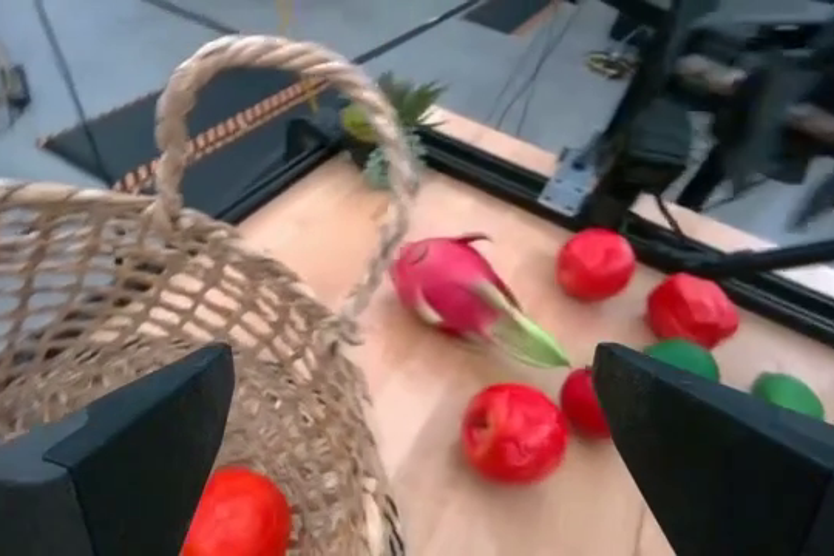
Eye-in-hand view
Hit the basket near <51, 286> sideways toward the farthest side edge of the frame. Which way is that, right or left? -> right
Turn this picture through a full turn: is the basket near <51, 286> then on the right or left of it? -> left
